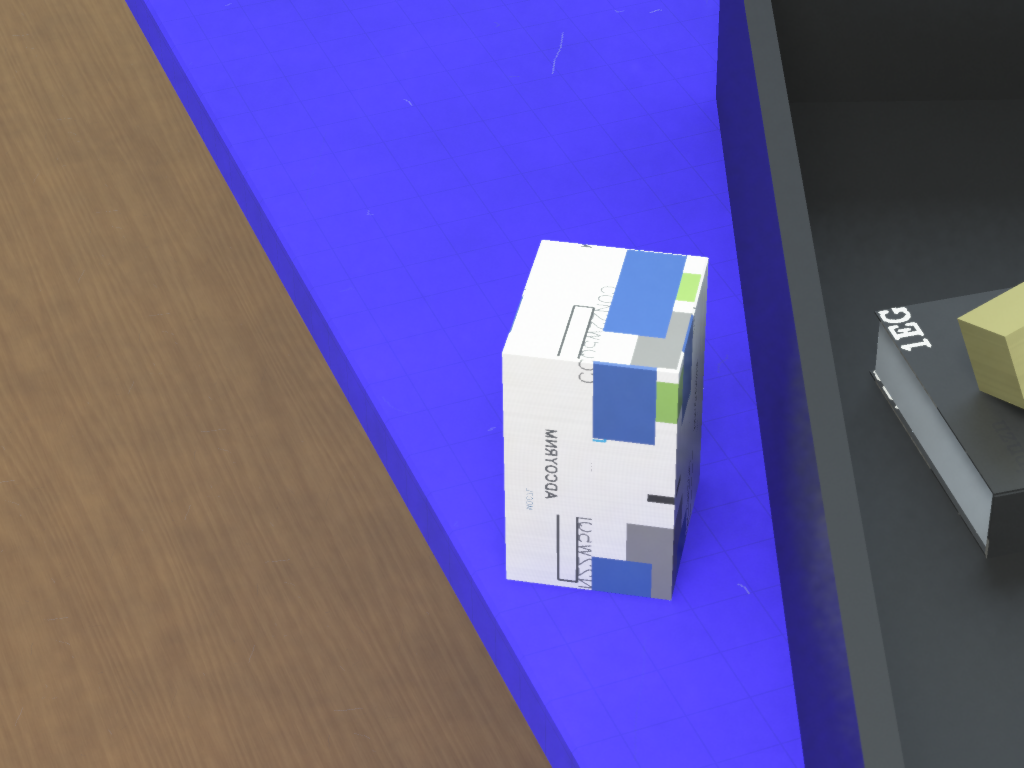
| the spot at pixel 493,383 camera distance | 112.4 cm |
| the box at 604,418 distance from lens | 96.4 cm |
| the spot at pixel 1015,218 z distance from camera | 121.5 cm |
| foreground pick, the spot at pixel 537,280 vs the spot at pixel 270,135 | the spot at pixel 537,280 |
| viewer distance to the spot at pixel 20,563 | 232.1 cm |
